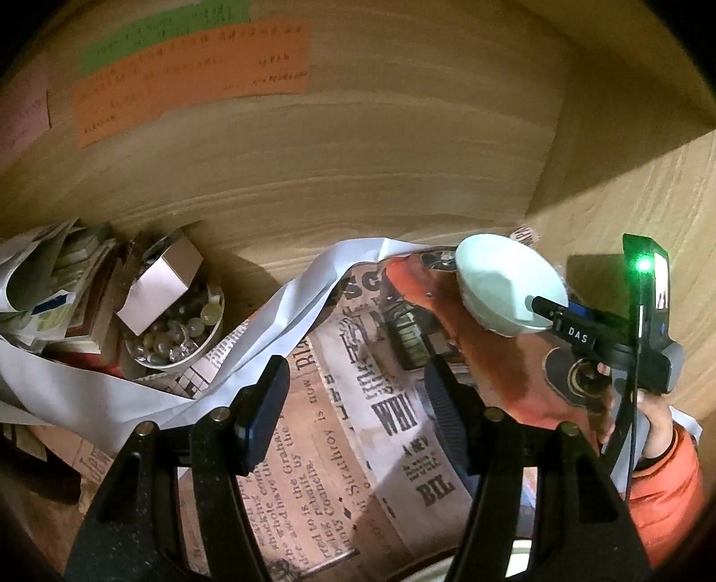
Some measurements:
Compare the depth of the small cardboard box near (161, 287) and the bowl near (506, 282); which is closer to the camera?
small cardboard box
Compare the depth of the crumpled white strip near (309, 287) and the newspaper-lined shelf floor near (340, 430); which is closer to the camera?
newspaper-lined shelf floor
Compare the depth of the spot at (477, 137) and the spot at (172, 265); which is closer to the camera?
spot at (172, 265)
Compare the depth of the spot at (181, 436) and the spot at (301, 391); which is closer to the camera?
spot at (181, 436)
